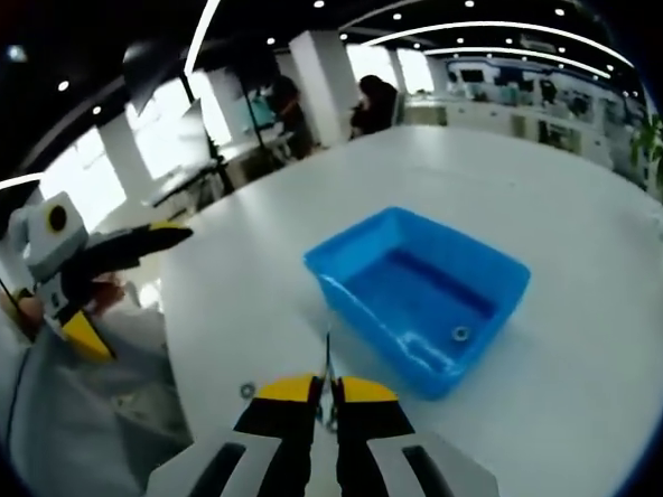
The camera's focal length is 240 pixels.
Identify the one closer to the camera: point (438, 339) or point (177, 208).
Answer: point (438, 339)
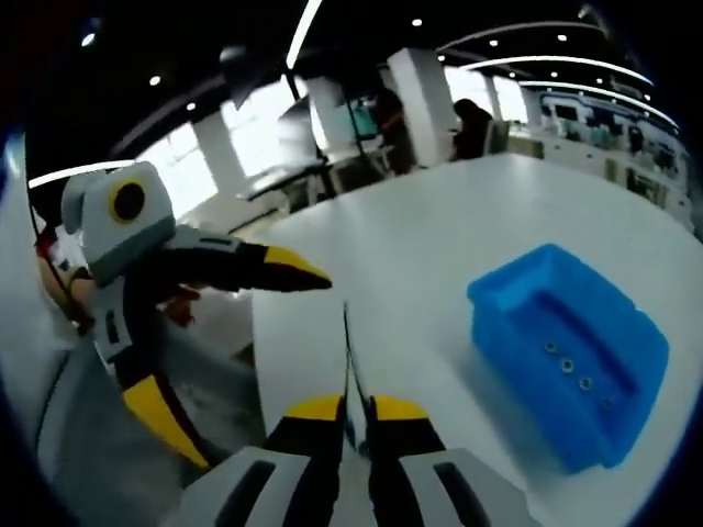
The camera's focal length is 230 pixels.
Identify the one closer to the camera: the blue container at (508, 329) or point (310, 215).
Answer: the blue container at (508, 329)
